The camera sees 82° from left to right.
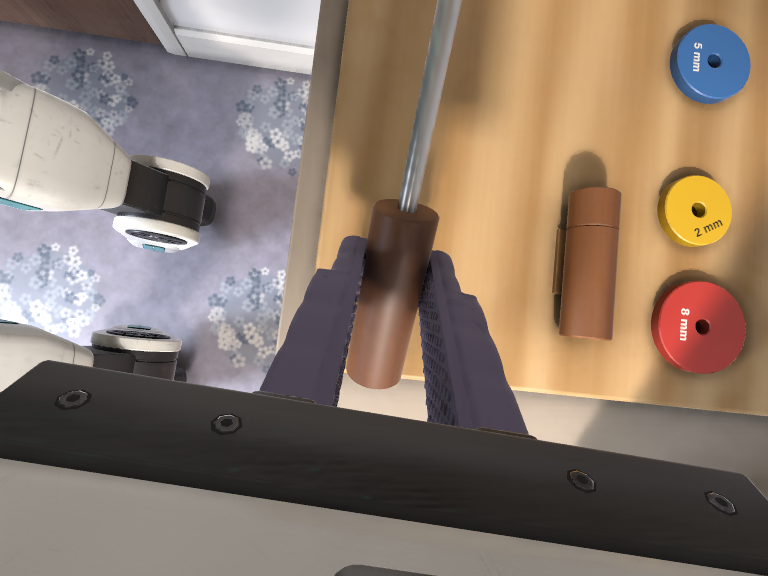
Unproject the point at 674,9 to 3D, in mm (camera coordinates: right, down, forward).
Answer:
(191, -183, 290)

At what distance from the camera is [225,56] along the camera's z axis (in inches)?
43.69

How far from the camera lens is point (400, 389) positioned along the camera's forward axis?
26.9 centimetres

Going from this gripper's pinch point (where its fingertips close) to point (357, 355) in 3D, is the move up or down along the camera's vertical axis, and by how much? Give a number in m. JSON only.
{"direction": "down", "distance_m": 0.041}

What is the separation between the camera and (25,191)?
466mm

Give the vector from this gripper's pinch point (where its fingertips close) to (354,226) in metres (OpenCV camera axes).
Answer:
(-0.022, -0.027, 0.053)

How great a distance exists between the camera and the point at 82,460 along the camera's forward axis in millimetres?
60

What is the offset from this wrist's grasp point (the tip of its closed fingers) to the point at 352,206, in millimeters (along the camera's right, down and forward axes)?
(-23, -39, 54)

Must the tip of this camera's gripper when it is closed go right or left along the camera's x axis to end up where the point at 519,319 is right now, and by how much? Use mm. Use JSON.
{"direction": "right", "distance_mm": 77}

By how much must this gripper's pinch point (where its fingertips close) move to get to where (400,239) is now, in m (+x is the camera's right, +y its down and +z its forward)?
(0.002, -0.009, -0.034)

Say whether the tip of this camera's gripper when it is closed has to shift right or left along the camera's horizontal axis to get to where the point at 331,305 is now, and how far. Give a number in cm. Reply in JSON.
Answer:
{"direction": "left", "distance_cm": 2.0}

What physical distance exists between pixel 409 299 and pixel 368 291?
0.059 feet

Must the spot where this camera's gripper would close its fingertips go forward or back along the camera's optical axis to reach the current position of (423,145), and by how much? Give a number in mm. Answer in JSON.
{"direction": "back", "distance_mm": 41}

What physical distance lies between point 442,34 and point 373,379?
0.143 m

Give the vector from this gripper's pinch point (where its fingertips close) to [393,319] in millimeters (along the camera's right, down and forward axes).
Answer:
(0, 23, -17)

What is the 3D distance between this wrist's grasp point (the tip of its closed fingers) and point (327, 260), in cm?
6.3

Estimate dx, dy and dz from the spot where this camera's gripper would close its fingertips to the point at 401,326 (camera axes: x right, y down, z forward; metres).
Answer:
(0.003, 0.027, -0.014)

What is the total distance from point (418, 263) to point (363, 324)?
0.126 ft

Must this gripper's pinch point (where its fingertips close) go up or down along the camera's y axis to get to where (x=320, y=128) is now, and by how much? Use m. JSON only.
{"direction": "up", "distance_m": 0.091}

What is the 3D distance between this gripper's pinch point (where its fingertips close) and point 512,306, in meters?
0.095
